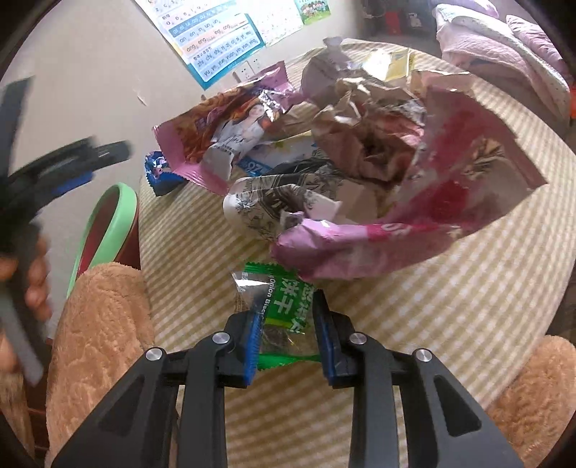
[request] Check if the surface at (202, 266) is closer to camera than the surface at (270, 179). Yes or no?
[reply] No
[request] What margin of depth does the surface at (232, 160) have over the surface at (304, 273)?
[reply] 3.9 cm
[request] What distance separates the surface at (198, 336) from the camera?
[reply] 15.3 cm
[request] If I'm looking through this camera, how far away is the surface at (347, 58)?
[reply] 15.0 cm
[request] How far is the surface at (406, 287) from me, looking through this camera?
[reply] 11.8 cm
